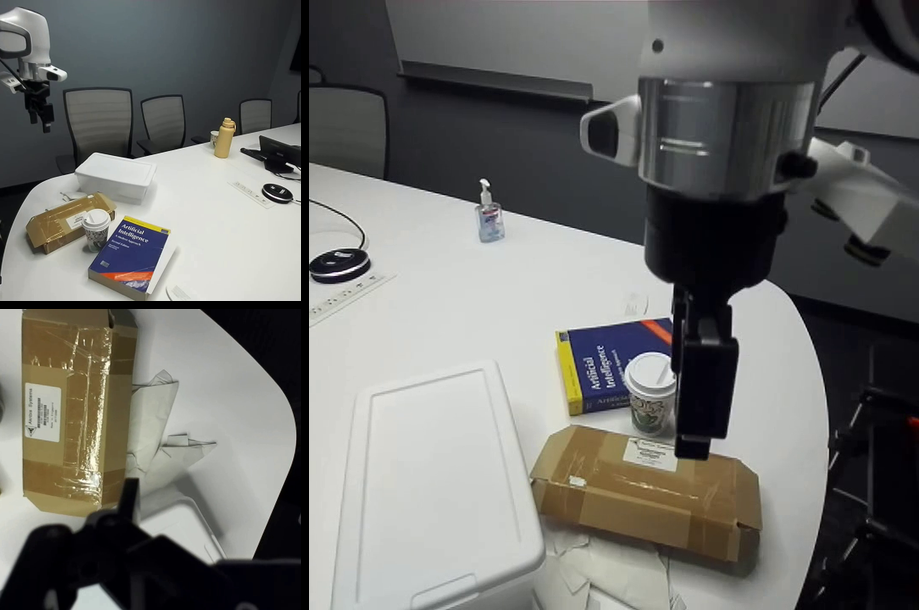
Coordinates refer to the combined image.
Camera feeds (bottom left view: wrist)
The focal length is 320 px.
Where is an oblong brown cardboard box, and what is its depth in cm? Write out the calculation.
Pixel: (79, 410)
Opposite edges: (23, 406), (130, 406)
Size in pixels = 130 - 23 = 107 px
Physical size ≈ 14.4 cm
Distance = focal length · physical size / size in pixels = 320 · 14.4 / 107 = 43.1 cm
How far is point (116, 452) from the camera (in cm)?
45.5
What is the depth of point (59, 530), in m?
0.107
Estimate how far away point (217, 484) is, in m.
0.543
